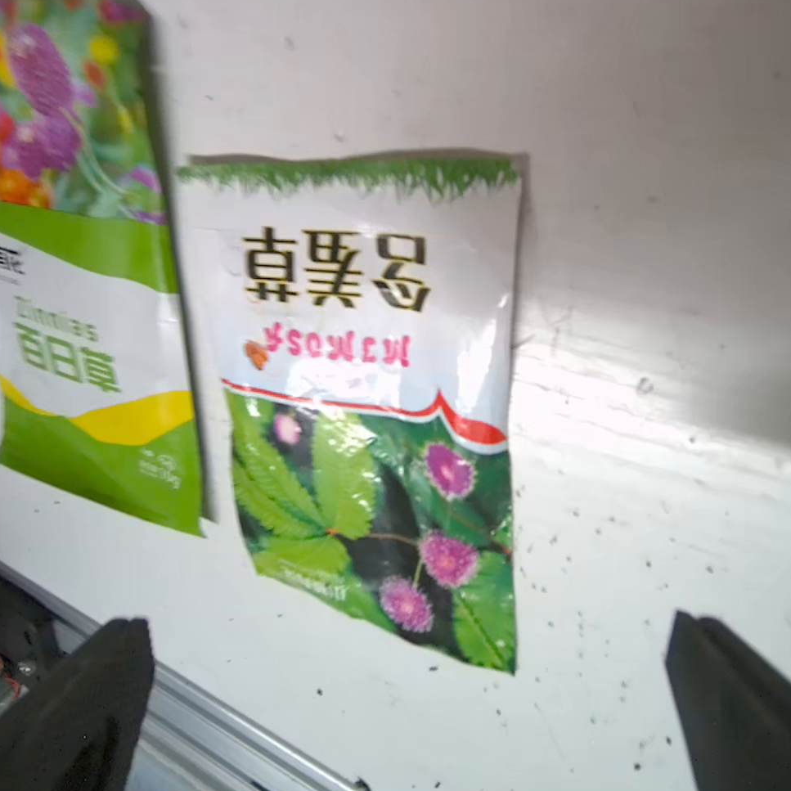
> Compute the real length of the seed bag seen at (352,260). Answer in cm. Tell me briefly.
Roughly 14.5 centimeters at its longest.
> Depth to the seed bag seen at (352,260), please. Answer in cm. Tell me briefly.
I'd estimate 15.0 centimeters.
